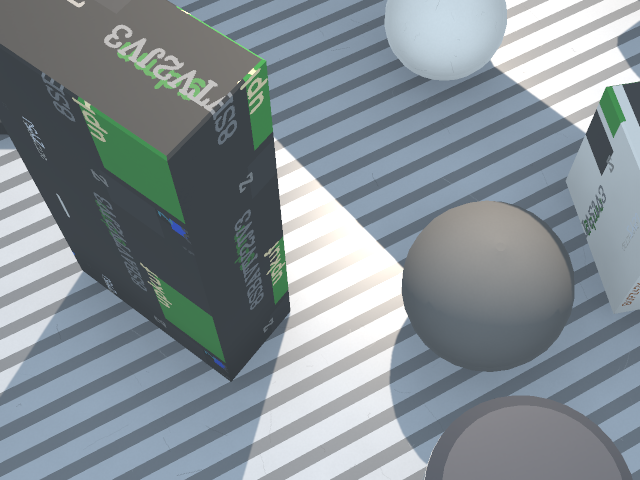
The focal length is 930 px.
How far does the ball at (488,286) lie from the point of view of this shot?
33.1 cm.
Estimate the distance from the camera to the spot at (556,395).
I'd estimate 37.8 cm.
The spot at (566,21) and the spot at (510,446): which is further from the camera?
It's the spot at (566,21).
If I'm looking through this camera, how far away is the box at (153,163)?
24.0 cm or so.
